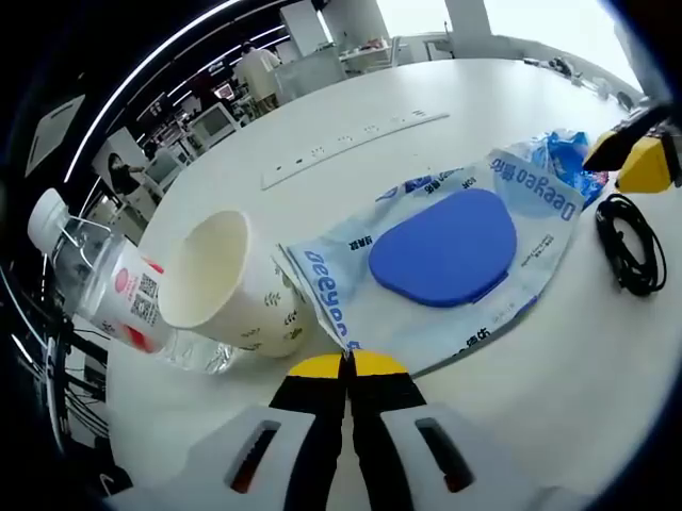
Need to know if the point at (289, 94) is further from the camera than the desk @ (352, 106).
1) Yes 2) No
1)
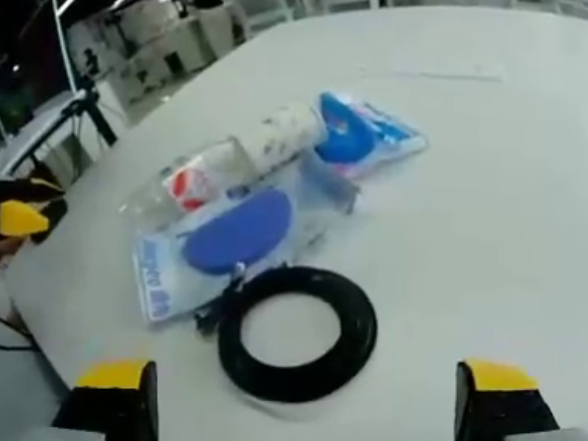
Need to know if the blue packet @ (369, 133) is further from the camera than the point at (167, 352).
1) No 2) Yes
2)
